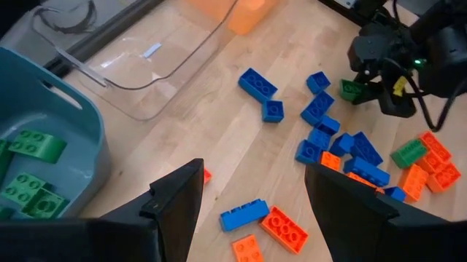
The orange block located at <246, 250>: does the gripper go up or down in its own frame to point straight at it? down
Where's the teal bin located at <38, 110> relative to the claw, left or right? left
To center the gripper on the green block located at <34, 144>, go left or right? left
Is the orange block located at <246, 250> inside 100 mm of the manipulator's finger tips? no
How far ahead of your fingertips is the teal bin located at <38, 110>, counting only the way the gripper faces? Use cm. 21.8 cm
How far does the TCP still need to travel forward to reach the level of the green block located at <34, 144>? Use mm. 175 mm
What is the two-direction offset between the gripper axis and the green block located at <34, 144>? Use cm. left 26.5 cm, down 5.9 cm
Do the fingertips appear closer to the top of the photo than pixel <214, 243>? yes
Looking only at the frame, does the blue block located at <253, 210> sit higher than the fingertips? no
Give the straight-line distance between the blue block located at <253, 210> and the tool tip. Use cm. 22.2 cm
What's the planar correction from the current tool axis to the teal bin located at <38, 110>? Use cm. left 28.4 cm, down 2.5 cm
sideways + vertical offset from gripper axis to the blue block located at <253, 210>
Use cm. right 1.3 cm, down 14.9 cm
